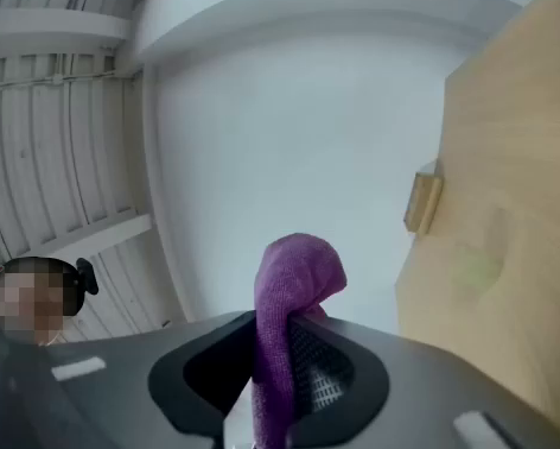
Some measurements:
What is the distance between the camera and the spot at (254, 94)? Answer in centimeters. about 71.3 centimeters
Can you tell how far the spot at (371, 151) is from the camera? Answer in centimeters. about 62.7 centimeters
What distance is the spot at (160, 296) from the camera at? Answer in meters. about 1.661 meters
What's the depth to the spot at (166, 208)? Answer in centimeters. about 126.2 centimeters
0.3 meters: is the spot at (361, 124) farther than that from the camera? yes
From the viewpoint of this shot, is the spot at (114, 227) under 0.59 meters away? no
